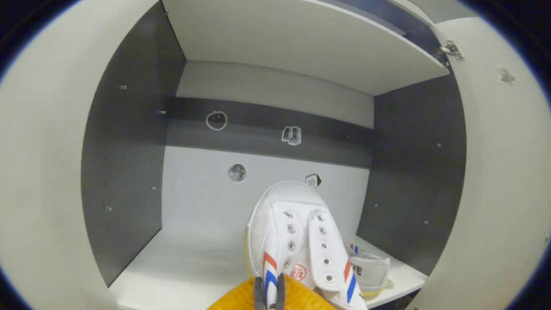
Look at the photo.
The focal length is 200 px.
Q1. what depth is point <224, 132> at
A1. Roughly 20.8 inches

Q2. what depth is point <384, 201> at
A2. Roughly 22.0 inches

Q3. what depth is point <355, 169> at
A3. Roughly 24.9 inches

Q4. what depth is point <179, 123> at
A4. Roughly 19.6 inches

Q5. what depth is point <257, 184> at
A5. Roughly 22.2 inches

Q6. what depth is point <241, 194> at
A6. Roughly 21.9 inches

